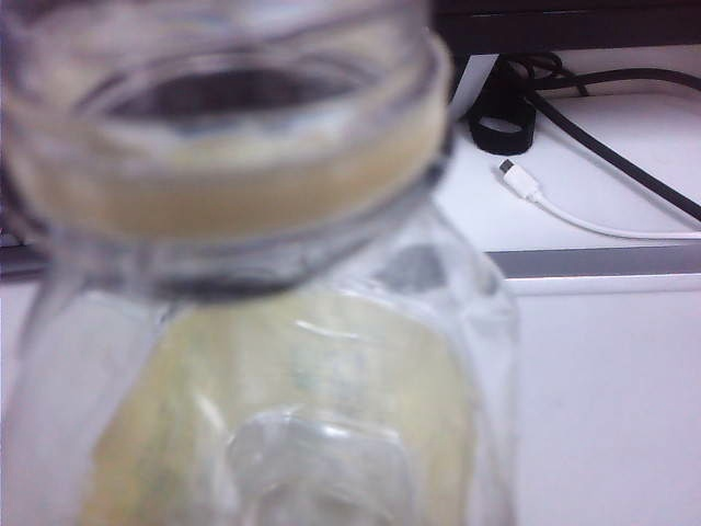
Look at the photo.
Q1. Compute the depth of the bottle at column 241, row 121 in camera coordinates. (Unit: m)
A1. About 0.269 m.

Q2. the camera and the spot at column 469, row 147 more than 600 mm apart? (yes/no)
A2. No.

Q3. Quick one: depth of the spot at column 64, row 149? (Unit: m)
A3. About 0.259 m.

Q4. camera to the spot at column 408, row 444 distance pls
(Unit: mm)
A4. About 178 mm.

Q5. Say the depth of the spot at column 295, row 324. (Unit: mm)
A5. About 211 mm.

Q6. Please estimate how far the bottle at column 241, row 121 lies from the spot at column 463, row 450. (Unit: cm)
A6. About 19.7 cm.

